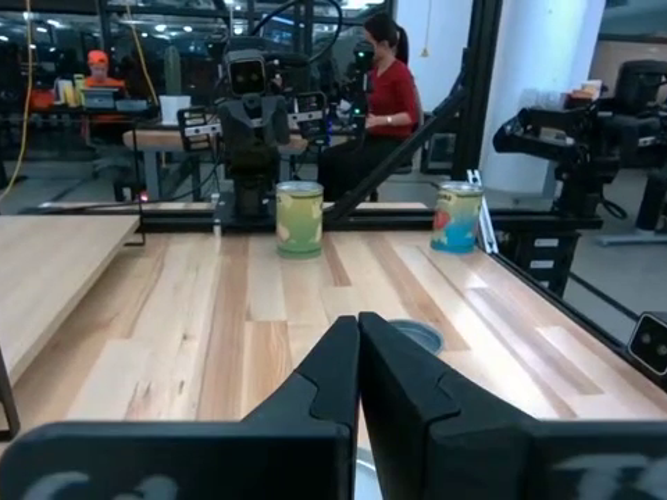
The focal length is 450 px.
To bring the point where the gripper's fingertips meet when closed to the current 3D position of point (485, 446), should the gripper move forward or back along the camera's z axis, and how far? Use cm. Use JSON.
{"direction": "back", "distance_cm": 6.5}

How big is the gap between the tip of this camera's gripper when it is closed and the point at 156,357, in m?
0.348

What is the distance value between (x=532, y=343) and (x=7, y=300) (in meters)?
0.506

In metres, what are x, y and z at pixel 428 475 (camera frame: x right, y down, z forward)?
(0.013, 0.030, 0.060)

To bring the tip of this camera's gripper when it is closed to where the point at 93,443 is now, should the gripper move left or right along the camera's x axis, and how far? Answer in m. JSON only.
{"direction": "left", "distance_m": 0.024}

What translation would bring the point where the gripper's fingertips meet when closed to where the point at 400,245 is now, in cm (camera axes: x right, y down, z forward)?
(10.1, -2.8, 61.2)

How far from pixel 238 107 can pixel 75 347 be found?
1.016ft

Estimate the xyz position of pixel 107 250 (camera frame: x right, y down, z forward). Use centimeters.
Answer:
(-26.9, 0.1, 52.2)

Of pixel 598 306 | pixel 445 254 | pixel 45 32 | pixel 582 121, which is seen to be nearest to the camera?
pixel 445 254

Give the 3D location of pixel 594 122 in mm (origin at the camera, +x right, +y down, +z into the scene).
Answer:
(463, -226, 818)

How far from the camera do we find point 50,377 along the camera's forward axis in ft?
1.206

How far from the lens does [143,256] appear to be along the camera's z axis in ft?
2.062

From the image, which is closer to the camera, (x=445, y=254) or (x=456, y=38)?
(x=445, y=254)

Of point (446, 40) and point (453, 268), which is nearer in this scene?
point (453, 268)

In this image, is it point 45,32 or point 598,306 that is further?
point 45,32

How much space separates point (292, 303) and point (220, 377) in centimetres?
15.2

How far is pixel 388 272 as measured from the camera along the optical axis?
611 millimetres

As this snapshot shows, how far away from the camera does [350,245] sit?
71.2 cm

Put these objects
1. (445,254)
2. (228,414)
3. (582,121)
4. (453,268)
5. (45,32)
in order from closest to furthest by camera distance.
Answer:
(228,414) < (453,268) < (445,254) < (582,121) < (45,32)

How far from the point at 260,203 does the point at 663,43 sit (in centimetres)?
488.2

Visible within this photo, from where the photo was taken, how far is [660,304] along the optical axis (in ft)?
7.644

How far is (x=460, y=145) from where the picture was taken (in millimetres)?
786

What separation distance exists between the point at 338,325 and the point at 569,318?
0.498 m

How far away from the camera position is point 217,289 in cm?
54.0

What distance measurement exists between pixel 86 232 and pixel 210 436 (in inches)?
24.72

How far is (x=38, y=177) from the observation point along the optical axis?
3.541 meters

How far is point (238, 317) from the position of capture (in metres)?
0.481
